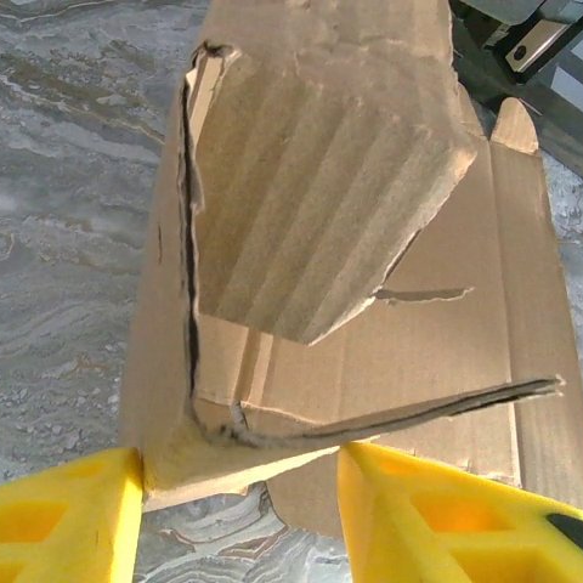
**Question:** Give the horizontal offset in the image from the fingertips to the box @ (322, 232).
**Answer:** 0.7 inches right

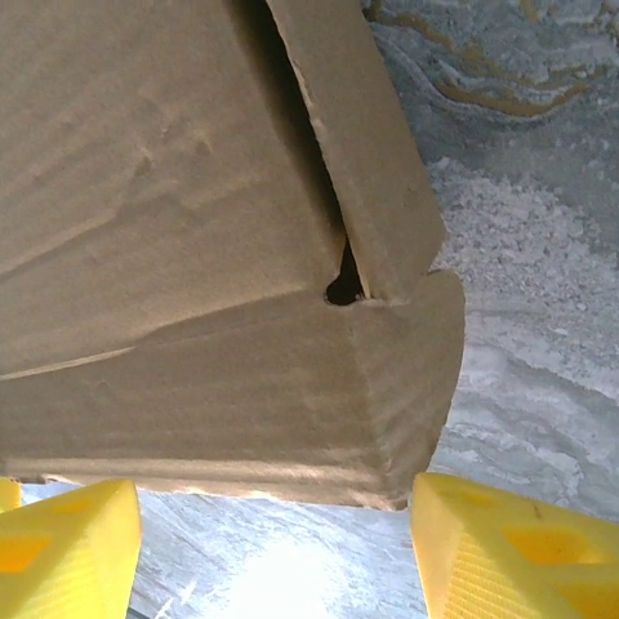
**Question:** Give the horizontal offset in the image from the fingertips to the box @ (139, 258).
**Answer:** 1.3 inches left

